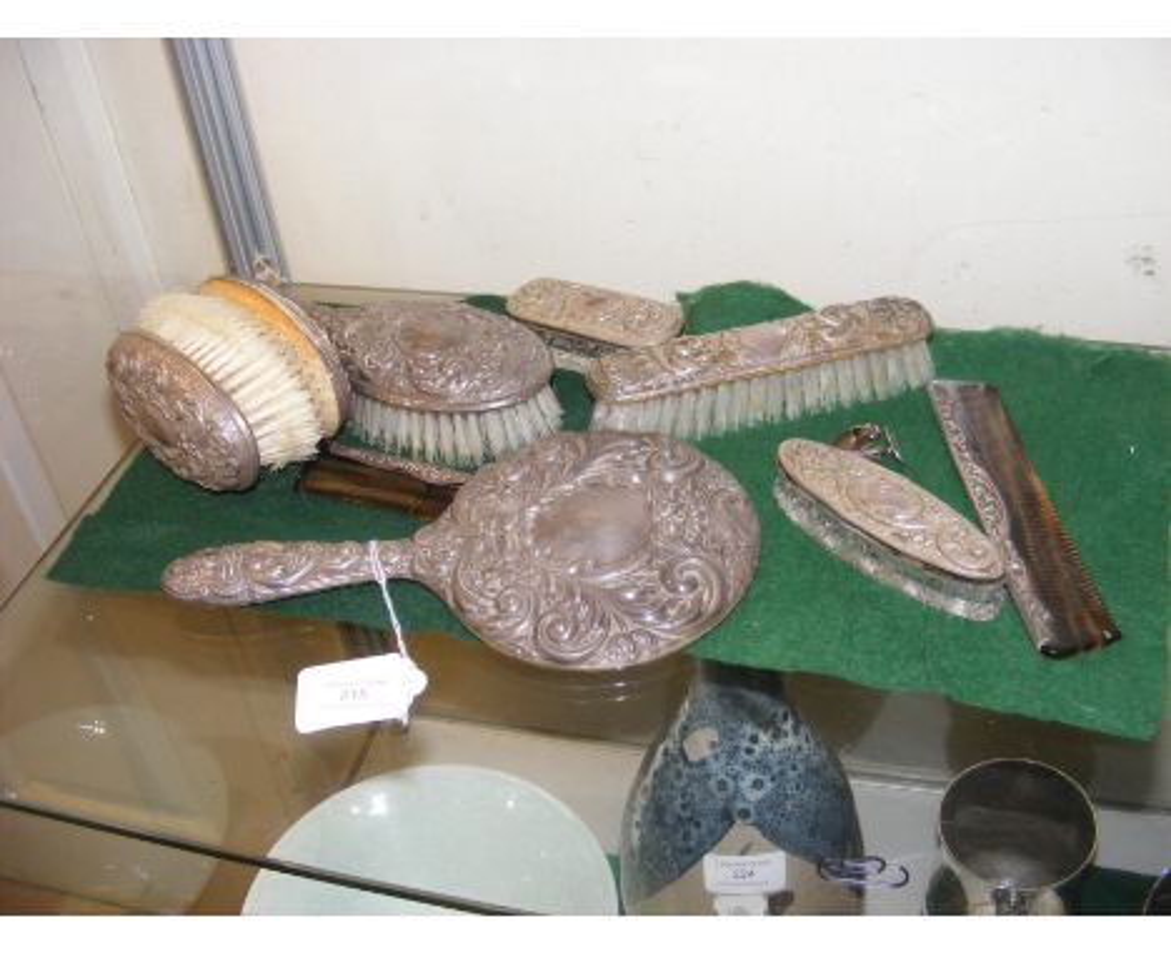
Give an estimate of the overall length of the silver backed clothes brush at pixel [764, 371]. Use inches.
Answer: Roughly 6.1 inches.
Can the hand, opened 2.7 inches, get around the speckled pottery vase at pixel [739, 807]?
Answer: no
Is the oval silver brush at pixel [444, 379]'s width under 4 inches?
Answer: yes
Judging by the image, how wide do you think the silver backed clothes brush at pixel [764, 371] is, in inches?
Answer: About 1.7 inches across.
How long is the oval silver brush at pixel [444, 379], as best you can tell, in inches?
Answer: It's 4.7 inches long.
